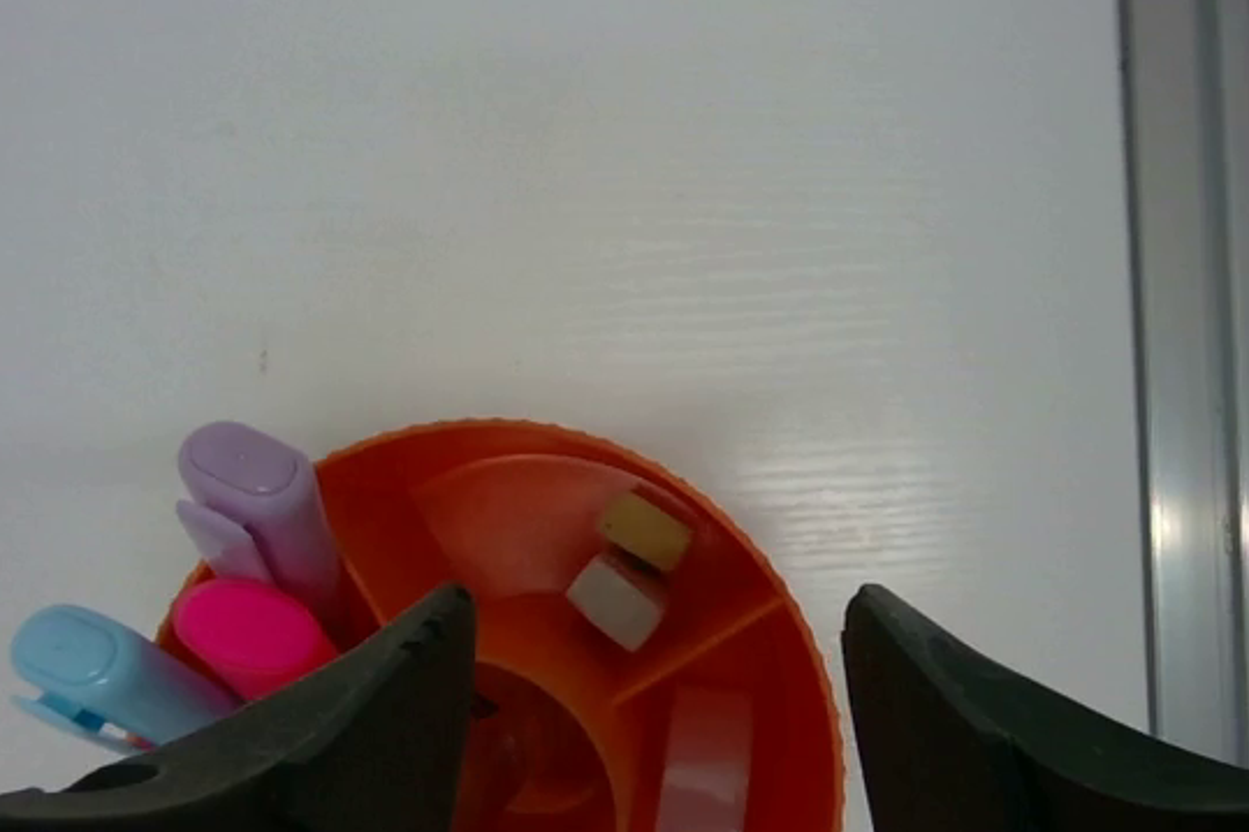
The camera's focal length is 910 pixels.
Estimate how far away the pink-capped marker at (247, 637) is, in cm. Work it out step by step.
Physical size ≈ 1.8 cm
Opposite edges: (215, 674), (287, 594)
Size in pixels = √((287 - 215)² + (674 - 594)²) = 108 px
Depth = focal length × physical size / size in pixels = 910 × 1.8 / 108 = 15.2 cm
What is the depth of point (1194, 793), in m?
0.064
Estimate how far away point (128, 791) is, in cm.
6.9
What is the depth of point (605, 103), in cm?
28.3
